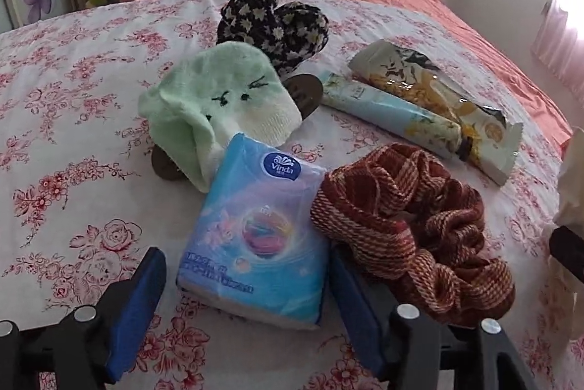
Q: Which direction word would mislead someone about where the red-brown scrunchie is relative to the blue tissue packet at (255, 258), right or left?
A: left
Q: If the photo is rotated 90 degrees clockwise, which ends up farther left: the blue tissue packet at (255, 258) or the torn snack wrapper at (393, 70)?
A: the blue tissue packet
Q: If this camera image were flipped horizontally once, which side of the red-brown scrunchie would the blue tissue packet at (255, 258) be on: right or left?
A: right
